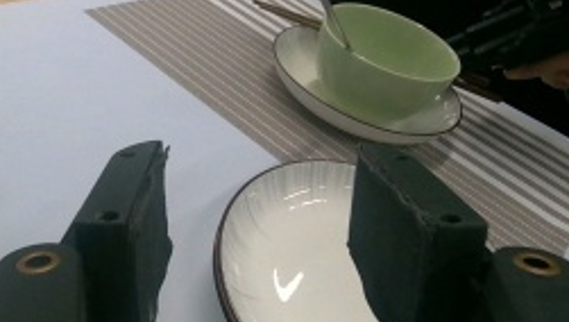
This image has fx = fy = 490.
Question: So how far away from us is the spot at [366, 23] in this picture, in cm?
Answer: 47.4

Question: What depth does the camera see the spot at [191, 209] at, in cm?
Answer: 31.0

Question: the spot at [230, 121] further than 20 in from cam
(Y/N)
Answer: N

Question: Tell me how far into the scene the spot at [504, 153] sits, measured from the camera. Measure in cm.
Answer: 49.6

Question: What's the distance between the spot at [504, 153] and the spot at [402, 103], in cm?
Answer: 15.1

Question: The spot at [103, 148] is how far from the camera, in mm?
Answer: 327

